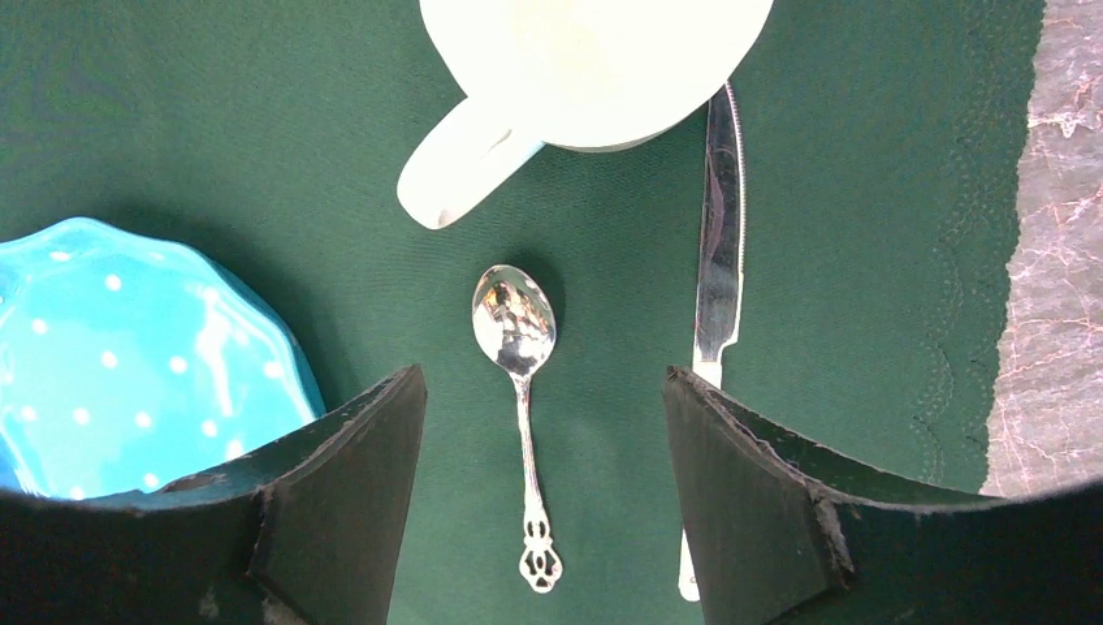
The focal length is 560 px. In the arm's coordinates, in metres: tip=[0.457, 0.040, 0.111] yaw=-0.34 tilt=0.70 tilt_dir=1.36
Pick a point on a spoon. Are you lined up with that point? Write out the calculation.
Spoon: pixel (511, 309)
Where the gripper would land if it went straight down: (569, 310)
Gap right in the picture: about -0.021 m
Gap up in the picture: about 0.004 m
Picture right, in the arm's axes = (cos(yaw), sin(yaw)) = (cos(-0.34), sin(-0.34)) = (0.943, -0.333)
Picture up, in the arm's axes = (-sin(yaw), cos(yaw)) = (0.333, 0.943)
Move = gap right * picture right + gap up * picture up = -0.021 * (0.943, -0.333) + 0.004 * (0.333, 0.943) = (-0.018, 0.011) m
Goal = tip + move = (0.457, 0.040) + (-0.018, 0.011) = (0.439, 0.051) m
Distance to move = sqrt((-0.018)^2 + 0.011^2) = 0.021 m
Lined up (within 0.02 m)? 0.021 >= 0.02, so no
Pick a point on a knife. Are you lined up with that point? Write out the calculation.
Knife: pixel (725, 176)
Where the gripper would land if it went straight down: (569, 310)
Gap right in the picture: about 0.062 m
Gap up in the picture: about 0.056 m
Picture right, in the arm's axes = (cos(yaw), sin(yaw)) = (cos(-0.34), sin(-0.34)) = (0.943, -0.333)
Picture up, in the arm's axes = (-sin(yaw), cos(yaw)) = (0.333, 0.943)
Move = gap right * picture right + gap up * picture up = 0.062 * (0.943, -0.333) + 0.056 * (0.333, 0.943) = (0.077, 0.032) m
Goal = tip + move = (0.457, 0.040) + (0.077, 0.032) = (0.534, 0.072) m
Distance to move = sqrt(0.077^2 + 0.032^2) = 0.083 m
Lined up (within 0.02 m)? 0.083 >= 0.02, so no
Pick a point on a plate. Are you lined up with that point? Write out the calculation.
Plate: pixel (159, 380)
Where the gripper would land if it went straight down: (569, 310)
Gap right in the picture: about -0.195 m
Gap up in the picture: about -0.036 m
Picture right, in the arm's axes = (cos(yaw), sin(yaw)) = (cos(-0.34), sin(-0.34)) = (0.943, -0.333)
Picture up, in the arm's axes = (-sin(yaw), cos(yaw)) = (0.333, 0.943)
Move = gap right * picture right + gap up * picture up = -0.195 * (0.943, -0.333) + (-0.036) * (0.333, 0.943) = (-0.196, 0.031) m
Goal = tip + move = (0.457, 0.040) + (-0.196, 0.031) = (0.261, 0.071) m
Distance to move = sqrt((-0.196)^2 + 0.031^2) = 0.198 m
Lined up (within 0.02 m)? 0.198 >= 0.02, so no
